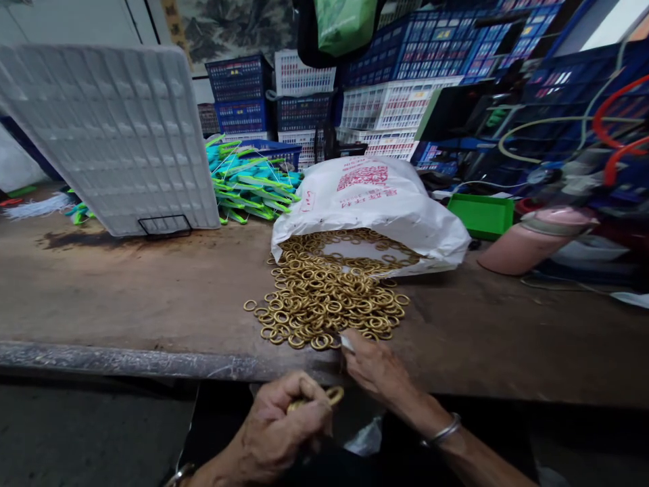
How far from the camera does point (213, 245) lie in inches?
22.98

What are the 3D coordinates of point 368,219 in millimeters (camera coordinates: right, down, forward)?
(78, -62, 460)

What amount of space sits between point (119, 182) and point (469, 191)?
4.018 feet

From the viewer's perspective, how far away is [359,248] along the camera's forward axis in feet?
2.148

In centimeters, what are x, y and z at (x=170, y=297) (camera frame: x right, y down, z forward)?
(-33.7, 16.5, 39.4)

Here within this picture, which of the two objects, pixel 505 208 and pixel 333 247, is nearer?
pixel 333 247

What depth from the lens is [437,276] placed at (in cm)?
57.7

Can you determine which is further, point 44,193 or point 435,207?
point 44,193

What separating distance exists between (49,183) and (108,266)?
142.7 centimetres

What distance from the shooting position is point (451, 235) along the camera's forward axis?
0.547 meters

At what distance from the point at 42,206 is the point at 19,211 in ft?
0.307

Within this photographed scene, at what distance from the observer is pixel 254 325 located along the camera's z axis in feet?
1.241

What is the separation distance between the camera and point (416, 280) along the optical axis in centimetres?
55.3

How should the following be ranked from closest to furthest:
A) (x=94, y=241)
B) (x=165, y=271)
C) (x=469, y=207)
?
1. (x=165, y=271)
2. (x=94, y=241)
3. (x=469, y=207)

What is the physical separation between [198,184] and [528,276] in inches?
33.42

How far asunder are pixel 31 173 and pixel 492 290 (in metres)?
2.259

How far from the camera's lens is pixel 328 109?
235.0cm

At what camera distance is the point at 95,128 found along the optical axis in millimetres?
324

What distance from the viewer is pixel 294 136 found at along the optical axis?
8.146 ft

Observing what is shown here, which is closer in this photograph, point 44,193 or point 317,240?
point 317,240

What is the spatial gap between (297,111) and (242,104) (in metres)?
0.630

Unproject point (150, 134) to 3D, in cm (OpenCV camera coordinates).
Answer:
(-39.4, -34.2, 38.8)

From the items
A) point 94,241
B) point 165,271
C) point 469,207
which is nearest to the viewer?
point 165,271
